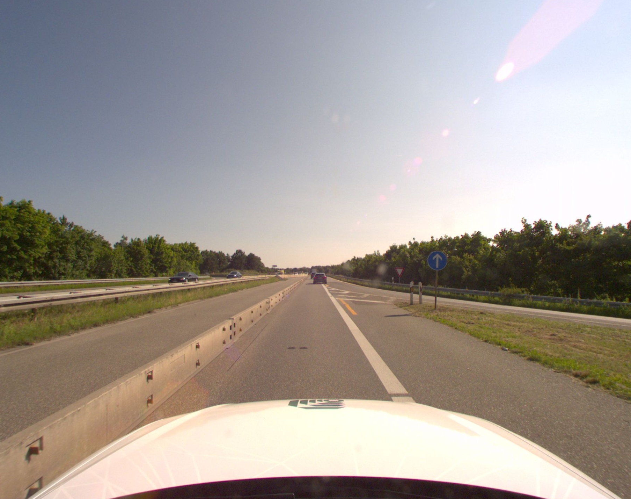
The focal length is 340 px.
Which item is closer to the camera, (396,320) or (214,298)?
(396,320)

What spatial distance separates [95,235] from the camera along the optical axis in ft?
125

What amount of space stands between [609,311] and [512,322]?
34.0 ft

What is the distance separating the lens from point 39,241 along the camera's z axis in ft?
98.2

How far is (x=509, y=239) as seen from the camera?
1164 inches

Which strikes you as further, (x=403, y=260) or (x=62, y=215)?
(x=62, y=215)

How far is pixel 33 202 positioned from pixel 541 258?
42896 mm

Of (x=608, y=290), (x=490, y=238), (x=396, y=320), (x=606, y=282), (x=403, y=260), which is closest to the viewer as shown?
(x=396, y=320)

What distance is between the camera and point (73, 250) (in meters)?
35.5

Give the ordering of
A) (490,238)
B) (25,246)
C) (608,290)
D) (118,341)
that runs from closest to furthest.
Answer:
(118,341), (608,290), (25,246), (490,238)

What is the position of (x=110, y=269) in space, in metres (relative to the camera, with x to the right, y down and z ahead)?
(-27.41, 2.64, 44.71)

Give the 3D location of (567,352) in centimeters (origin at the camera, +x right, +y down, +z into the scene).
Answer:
(458, 185, 612)

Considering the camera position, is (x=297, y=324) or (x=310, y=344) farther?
(x=297, y=324)

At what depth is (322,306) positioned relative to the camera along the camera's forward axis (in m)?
14.9

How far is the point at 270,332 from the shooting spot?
27.6 ft

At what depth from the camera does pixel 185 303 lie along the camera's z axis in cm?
1695

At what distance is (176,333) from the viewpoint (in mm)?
8522

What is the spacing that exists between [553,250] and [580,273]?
376 centimetres

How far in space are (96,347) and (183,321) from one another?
3.76 metres

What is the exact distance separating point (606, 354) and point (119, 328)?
11179 millimetres

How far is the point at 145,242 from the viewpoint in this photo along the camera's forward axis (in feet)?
202

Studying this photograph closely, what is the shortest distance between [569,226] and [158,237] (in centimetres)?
5904

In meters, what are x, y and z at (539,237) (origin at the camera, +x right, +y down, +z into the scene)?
(18.43, -0.91, 28.24)
